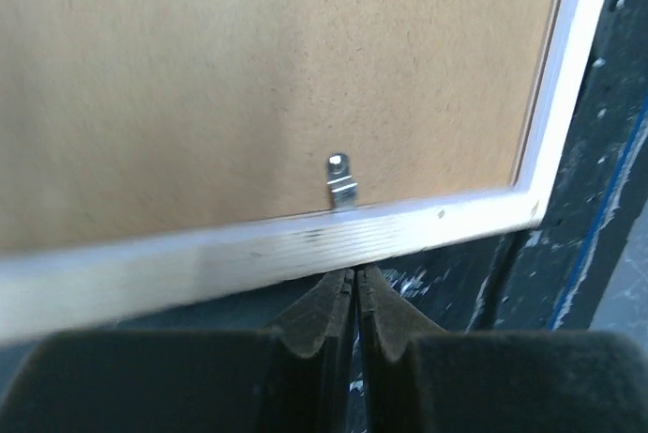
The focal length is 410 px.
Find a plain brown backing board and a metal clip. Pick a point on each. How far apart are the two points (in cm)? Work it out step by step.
Plain brown backing board: pixel (169, 97), depth ≈ 9.8 cm
Metal clip: pixel (342, 184), depth ≈ 13.5 cm
Offset across the image ≈ 4.5 cm
Depth offset = 13.5 − 9.8 = 3.7 cm
Distance = √(offset across the image² + depth offset²) = √(4.5² + 3.7²) = 5.8 cm
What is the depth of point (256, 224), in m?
0.123
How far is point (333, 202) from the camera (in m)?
0.135
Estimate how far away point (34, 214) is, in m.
0.090
